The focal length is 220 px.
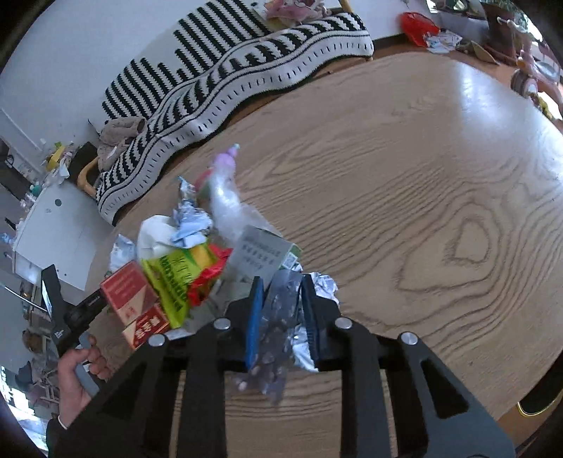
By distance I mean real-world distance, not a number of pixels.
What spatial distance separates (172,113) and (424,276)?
988 mm

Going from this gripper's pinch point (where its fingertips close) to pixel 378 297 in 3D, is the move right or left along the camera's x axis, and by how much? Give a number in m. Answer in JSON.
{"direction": "right", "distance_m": 0.069}

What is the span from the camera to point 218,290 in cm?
16.3

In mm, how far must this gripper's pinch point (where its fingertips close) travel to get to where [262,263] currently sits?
29

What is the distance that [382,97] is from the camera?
242mm

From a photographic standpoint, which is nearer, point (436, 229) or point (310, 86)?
point (436, 229)

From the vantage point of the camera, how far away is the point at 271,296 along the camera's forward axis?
0.13m

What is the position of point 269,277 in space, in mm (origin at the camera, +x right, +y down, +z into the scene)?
(-9, 30, 140)

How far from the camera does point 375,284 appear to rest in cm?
14.8

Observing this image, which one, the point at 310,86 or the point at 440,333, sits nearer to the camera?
the point at 440,333

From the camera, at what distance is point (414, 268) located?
0.14 m

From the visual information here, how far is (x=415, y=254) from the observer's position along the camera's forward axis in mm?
143

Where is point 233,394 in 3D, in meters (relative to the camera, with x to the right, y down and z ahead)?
(-0.044, 0.146, 0.149)

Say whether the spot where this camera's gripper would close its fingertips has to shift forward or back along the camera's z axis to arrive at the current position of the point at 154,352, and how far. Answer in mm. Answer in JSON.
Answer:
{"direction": "back", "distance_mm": 71}

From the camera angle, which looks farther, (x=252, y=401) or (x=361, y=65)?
(x=361, y=65)

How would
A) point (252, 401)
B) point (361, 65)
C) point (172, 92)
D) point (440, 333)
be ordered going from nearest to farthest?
1. point (440, 333)
2. point (252, 401)
3. point (361, 65)
4. point (172, 92)

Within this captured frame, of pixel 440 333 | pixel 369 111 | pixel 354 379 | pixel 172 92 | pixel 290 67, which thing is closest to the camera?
pixel 354 379

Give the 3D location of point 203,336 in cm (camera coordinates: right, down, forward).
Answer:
(-2.9, 3.9, 6.9)

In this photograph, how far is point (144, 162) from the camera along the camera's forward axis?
0.80 m

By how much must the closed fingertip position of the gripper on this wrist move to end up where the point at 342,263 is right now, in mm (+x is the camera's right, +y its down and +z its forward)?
(47, -10, 39)

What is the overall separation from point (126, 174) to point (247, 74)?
28.31 inches

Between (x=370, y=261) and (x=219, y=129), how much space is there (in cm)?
84.4

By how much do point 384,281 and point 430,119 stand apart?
205mm

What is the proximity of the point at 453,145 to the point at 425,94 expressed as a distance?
11.6 cm

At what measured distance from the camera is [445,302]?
11.5 cm

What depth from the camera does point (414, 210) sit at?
0.16 m

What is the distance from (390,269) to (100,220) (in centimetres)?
192.3
